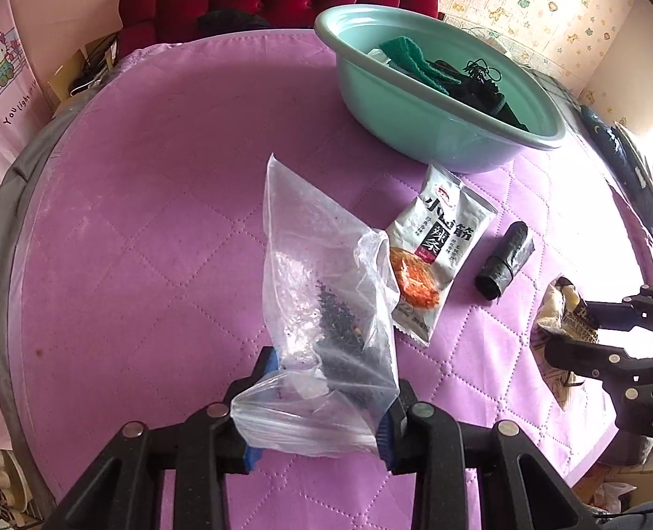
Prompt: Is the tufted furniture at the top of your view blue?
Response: No, it's red.

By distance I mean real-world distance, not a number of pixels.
Prompt: What is the Euclidean distance between the point at [79, 260] and the point at [477, 254]? No need to be exact. Answer in a sentence.
Response: The estimated distance from the point at [477, 254] to the point at [79, 260] is 13 in.

Prompt: What's the distance to the round table at [158, 168] from the camera position? No need to be exact. Answer in a sentence.
Response: The camera sees the round table at [158, 168] at a depth of 8 in.

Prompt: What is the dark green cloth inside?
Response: A pale green basin

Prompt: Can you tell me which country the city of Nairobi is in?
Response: Kenya

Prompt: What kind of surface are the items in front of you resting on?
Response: A pink-purple quilted cover

Prompt: Check whether the distance from the camera to the point at [387, 116] exceeds 4 in.
Response: Yes

Prompt: From the round table at [158, 168], how far is the point at [464, 376]? No need to be exact. Answer in a sentence.
Response: distance from the round table at [158, 168] to the point at [464, 376] is roughly 11 in

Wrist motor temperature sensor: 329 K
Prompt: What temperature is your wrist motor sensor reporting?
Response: 329 K

